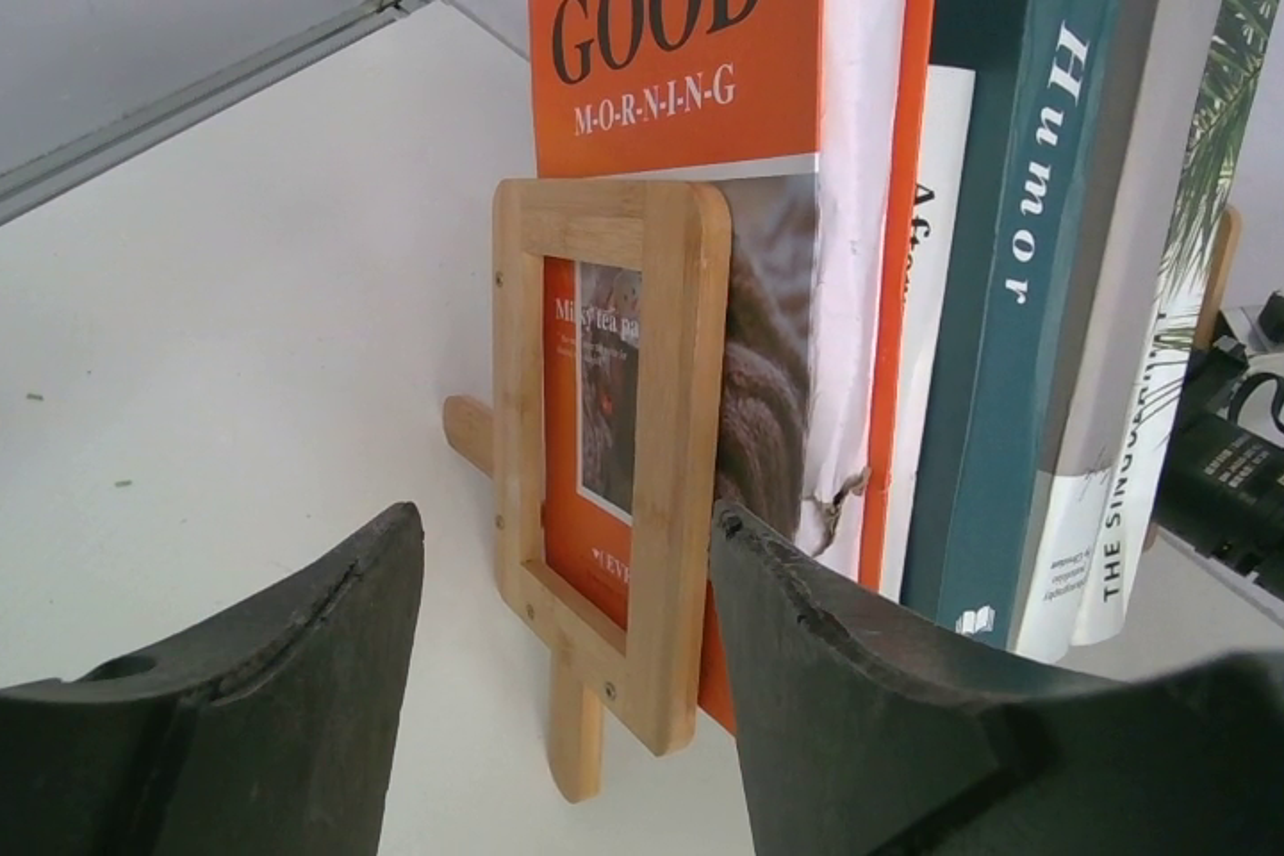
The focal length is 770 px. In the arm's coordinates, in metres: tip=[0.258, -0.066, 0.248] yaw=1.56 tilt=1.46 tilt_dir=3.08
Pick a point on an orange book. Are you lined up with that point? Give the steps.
Orange book: at (687, 88)
Where the gripper would land if lowered vertically: (352, 743)
Error right in the image ≈ 0.036 m
Error up in the image ≈ 0.147 m
Image right, in the arm's axes = (cos(yaw), sin(yaw)) = (cos(1.56), sin(1.56)) = (0.011, 1.000)
Image up, in the arm's axes = (-sin(yaw), cos(yaw)) = (-1.000, 0.011)
Move = error right * image right + error up * image up = 0.036 * (0.011, 1.000) + 0.147 * (-1.000, 0.011) = (-0.147, 0.038) m
Target = tip + move = (0.258, -0.066) + (-0.147, 0.038) = (0.111, -0.028) m
Distance to move = sqrt((-0.147)^2 + 0.038^2) = 0.152 m
Lined up (within 0.02 m)? 0.152 >= 0.02, so no
